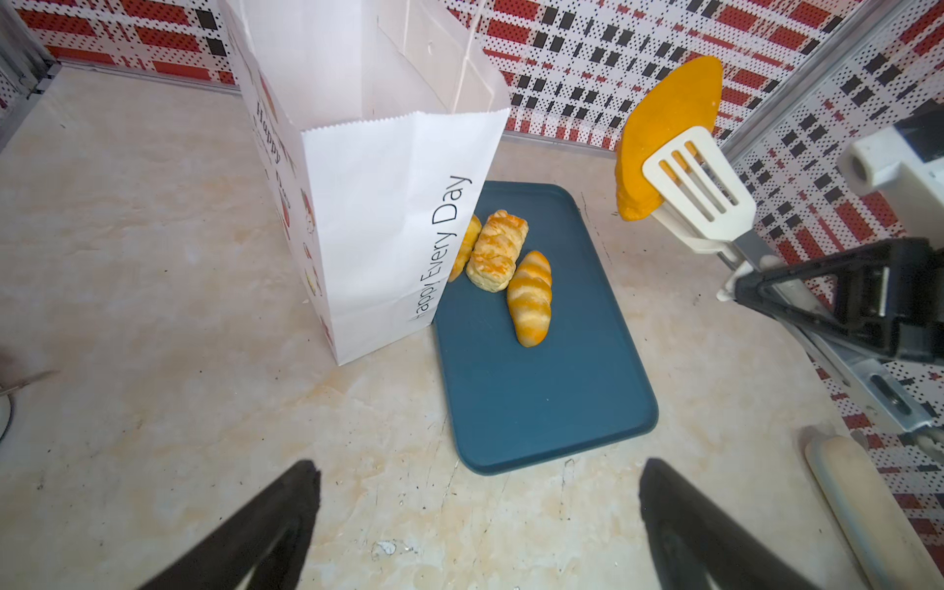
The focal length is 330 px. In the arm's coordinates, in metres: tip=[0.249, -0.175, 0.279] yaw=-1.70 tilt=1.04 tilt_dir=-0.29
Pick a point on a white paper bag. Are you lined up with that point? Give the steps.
White paper bag: at (388, 203)
Going straight down, the gripper lands at: (401, 505)
Offset right in the image ~ -0.040 m
Offset up in the image ~ 0.137 m
Image right, in the arm's axes = (cos(yaw), sin(yaw)) = (cos(-1.70), sin(-1.70)) = (-0.129, -0.992)
Image up, in the arm's axes = (-sin(yaw), cos(yaw)) = (0.992, -0.129)
Move = offset right * image right + offset up * image up = -0.040 * (-0.129, -0.992) + 0.137 * (0.992, -0.129) = (0.141, 0.022) m
New position = tip + move = (0.249, -0.175) + (0.141, 0.022) = (0.390, -0.153) m
Distance to move = sqrt(0.141**2 + 0.022**2) = 0.143 m
Lined up (within 0.02 m)? 0.143 >= 0.02, so no
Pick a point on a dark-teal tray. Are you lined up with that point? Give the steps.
Dark-teal tray: at (536, 398)
Going straight down, the gripper lands at: (401, 505)
Offset right in the image ~ 0.146 m
Offset up in the image ~ 0.100 m
Image right, in the arm's axes = (cos(yaw), sin(yaw)) = (cos(-1.70), sin(-1.70)) = (-0.129, -0.992)
Image up, in the arm's axes = (-sin(yaw), cos(yaw)) = (0.992, -0.129)
Move = offset right * image right + offset up * image up = 0.146 * (-0.129, -0.992) + 0.100 * (0.992, -0.129) = (0.080, -0.158) m
New position = tip + move = (0.249, -0.175) + (0.080, -0.158) = (0.329, -0.333) m
Distance to move = sqrt(0.080**2 + (-0.158)**2) = 0.177 m
Lined up (within 0.02 m)? 0.177 >= 0.02, so no
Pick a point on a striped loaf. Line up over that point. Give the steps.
Striped loaf: at (531, 299)
Going straight down, the gripper lands at: (401, 505)
Offset right in the image ~ 0.132 m
Offset up in the image ~ 0.202 m
Image right, in the arm's axes = (cos(yaw), sin(yaw)) = (cos(-1.70), sin(-1.70)) = (-0.129, -0.992)
Image up, in the arm's axes = (-sin(yaw), cos(yaw)) = (0.992, -0.129)
Move = offset right * image right + offset up * image up = 0.132 * (-0.129, -0.992) + 0.202 * (0.992, -0.129) = (0.183, -0.157) m
New position = tip + move = (0.249, -0.175) + (0.183, -0.157) = (0.432, -0.332) m
Distance to move = sqrt(0.183**2 + (-0.157)**2) = 0.241 m
Lined up before the move (within 0.02 m)? 0.241 >= 0.02, so no
